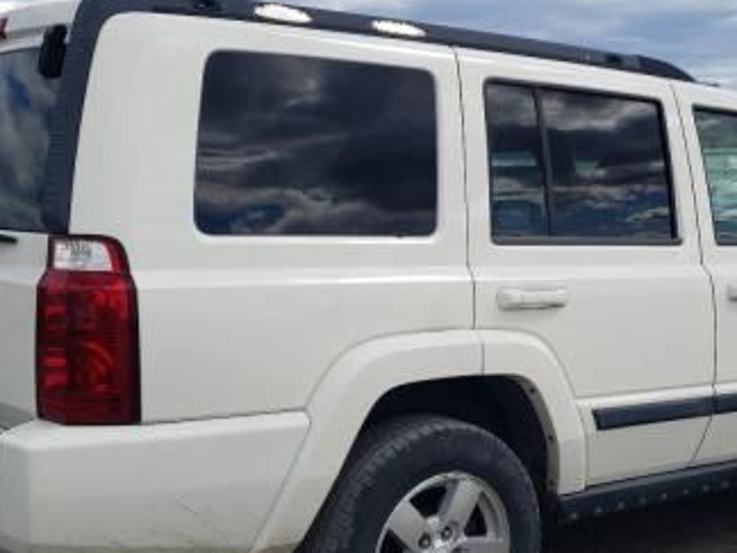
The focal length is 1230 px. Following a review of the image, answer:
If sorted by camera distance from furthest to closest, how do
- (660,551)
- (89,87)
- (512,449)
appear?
(660,551) → (512,449) → (89,87)

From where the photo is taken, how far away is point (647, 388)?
406 centimetres

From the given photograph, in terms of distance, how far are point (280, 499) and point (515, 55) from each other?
1645mm

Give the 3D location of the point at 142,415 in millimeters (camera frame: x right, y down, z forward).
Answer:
(-564, 348, 3111)

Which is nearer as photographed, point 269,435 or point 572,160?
point 269,435

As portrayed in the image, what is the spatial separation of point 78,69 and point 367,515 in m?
1.41

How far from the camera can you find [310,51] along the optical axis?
349 cm

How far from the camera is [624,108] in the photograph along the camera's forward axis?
4.21 meters

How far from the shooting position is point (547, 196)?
3.93 m

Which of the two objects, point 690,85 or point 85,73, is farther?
point 690,85

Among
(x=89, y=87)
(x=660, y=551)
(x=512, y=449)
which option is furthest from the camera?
(x=660, y=551)

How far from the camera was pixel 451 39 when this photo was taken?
152 inches

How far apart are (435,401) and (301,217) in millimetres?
809

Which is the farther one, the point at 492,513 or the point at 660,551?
the point at 660,551

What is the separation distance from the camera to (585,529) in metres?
5.25

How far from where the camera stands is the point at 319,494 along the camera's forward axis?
11.0 ft

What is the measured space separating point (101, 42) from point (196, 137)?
1.09ft

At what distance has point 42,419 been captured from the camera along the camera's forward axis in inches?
125

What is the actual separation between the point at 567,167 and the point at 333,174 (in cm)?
91

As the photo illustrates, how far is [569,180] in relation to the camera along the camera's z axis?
4.01 m

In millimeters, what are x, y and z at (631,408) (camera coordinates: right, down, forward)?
(874, 438, 4014)

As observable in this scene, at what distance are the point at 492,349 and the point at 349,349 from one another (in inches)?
19.3

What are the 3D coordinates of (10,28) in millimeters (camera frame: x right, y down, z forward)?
(-1031, -715, 3678)
